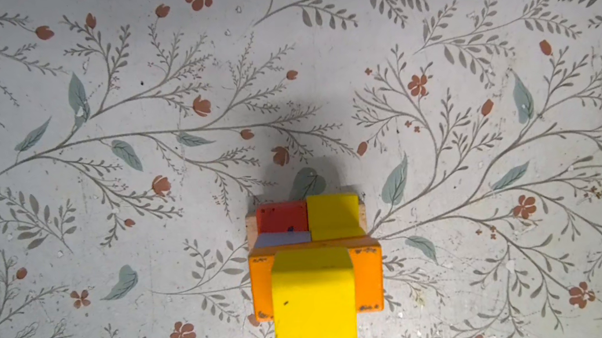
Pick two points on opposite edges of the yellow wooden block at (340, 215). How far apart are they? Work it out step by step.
Physical span: about 3.0 cm
Edges: (308, 219), (359, 213)
Span in pixels = sqrt((359 - 308)^2 + (219 - 213)^2) = 51 px
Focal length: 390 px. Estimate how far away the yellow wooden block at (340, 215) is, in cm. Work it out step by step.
Distance = focal length * physical span / span in pixels = 390 * 3.0 / 51 = 22.9 cm
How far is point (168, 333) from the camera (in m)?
0.26
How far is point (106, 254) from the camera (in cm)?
25.1
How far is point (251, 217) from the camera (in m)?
0.24
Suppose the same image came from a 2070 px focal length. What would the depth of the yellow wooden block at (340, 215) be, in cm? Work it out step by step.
Distance = focal length * physical span / span in pixels = 2070 * 3.0 / 51 = 121.8 cm
